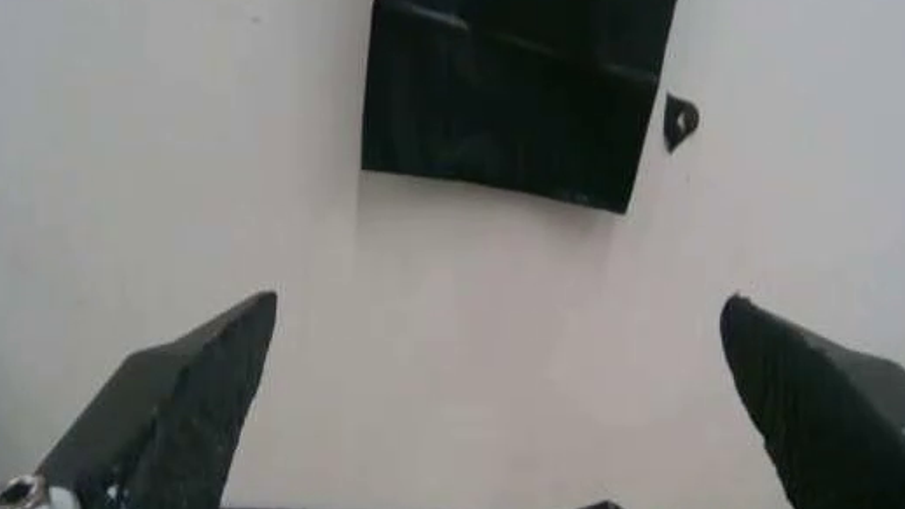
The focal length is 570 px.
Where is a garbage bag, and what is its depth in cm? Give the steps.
Location: (526, 2)
Endpoints: (375, 3), (663, 53)
Size in the image = √((663 - 375)² + (53 - 3)²) = 292 px
Actual size ≈ 30.4 cm
Depth = focal length · actual size / size in the image = 570 · 30.4 / 292 = 59.3 cm
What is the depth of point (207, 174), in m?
0.577
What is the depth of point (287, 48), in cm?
55.1
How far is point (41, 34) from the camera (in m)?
0.507
